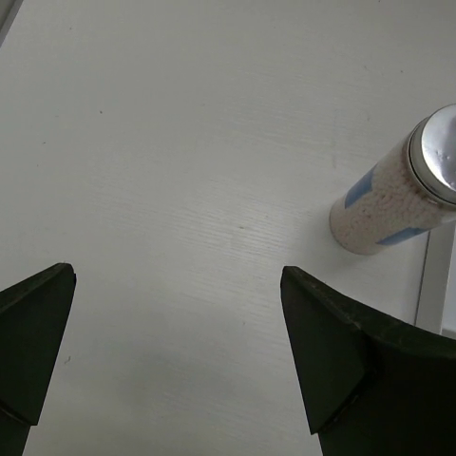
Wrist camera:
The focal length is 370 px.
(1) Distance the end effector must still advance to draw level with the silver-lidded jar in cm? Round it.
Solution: 7 cm
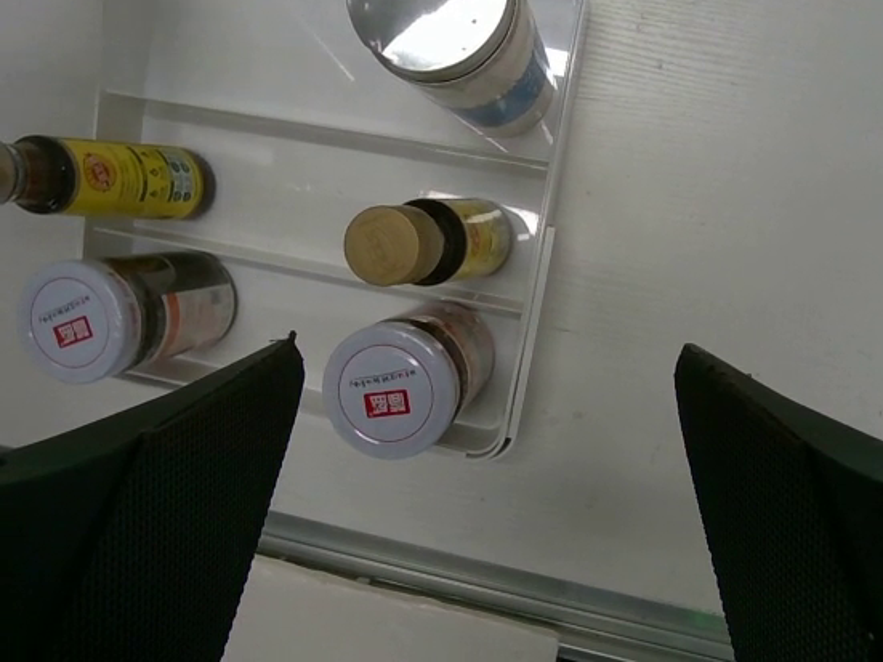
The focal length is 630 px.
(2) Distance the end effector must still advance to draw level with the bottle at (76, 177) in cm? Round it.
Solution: 14 cm
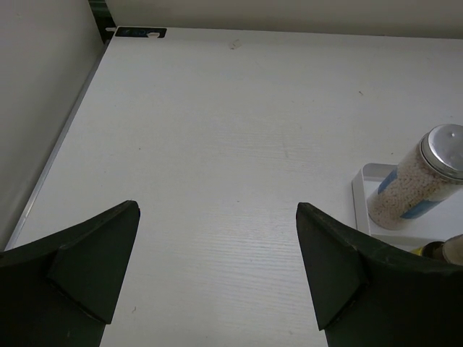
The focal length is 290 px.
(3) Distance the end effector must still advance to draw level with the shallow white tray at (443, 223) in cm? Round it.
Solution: 11 cm
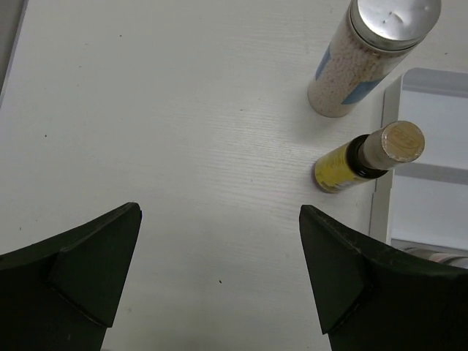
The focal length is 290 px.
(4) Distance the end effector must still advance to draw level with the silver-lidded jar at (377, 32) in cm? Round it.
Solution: 12 cm
